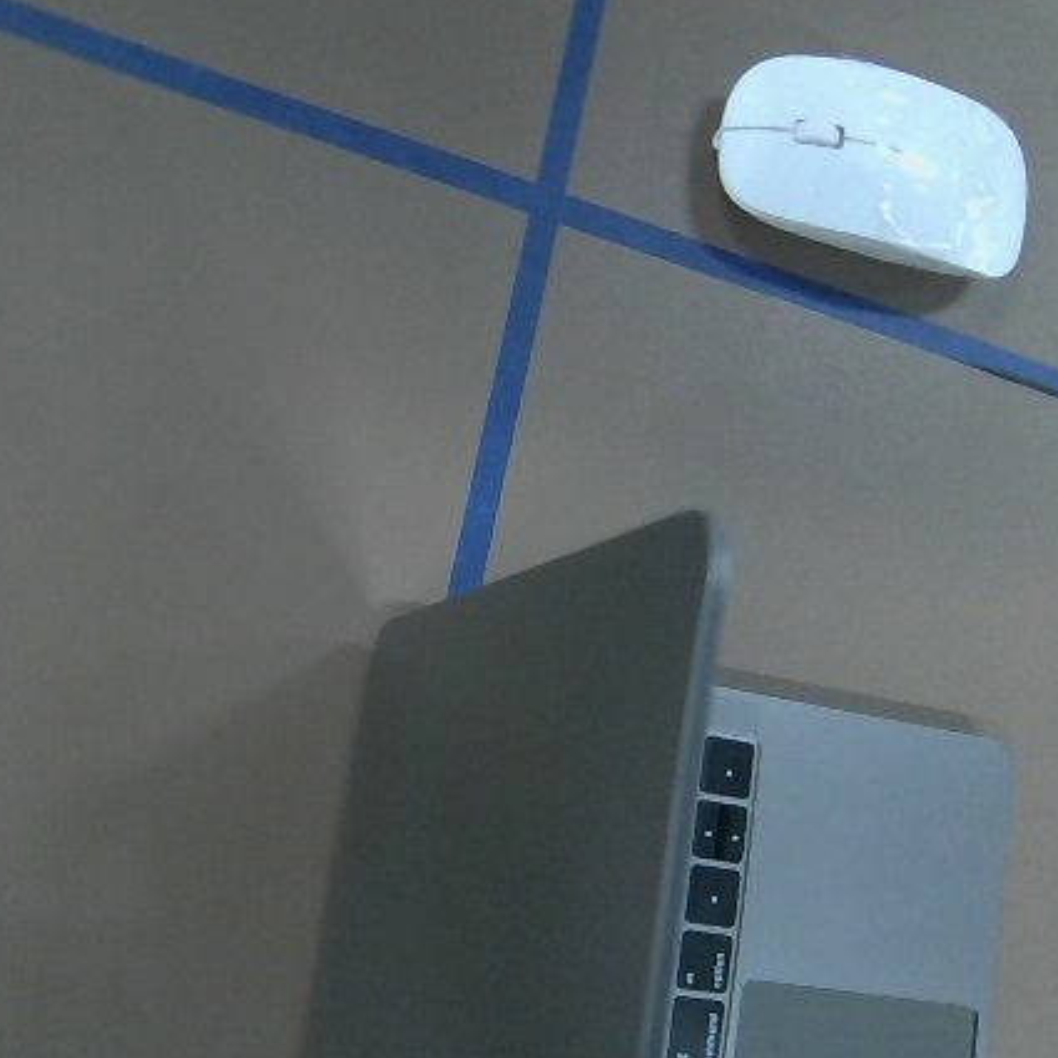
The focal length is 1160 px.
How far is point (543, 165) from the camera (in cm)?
35.8
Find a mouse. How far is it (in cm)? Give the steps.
Position in the image: (855, 155)
Opposite edges: (851, 250), (903, 74)
Size in pixels = sqrt((903 - 851)^2 + (250 - 74)^2) = 184 px
Real size ≈ 6.0 cm
Depth = focal length * real size / size in pixels = 1160 * 6.0 / 184 = 37.8 cm
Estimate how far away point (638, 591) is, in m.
0.165
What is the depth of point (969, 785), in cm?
36.8
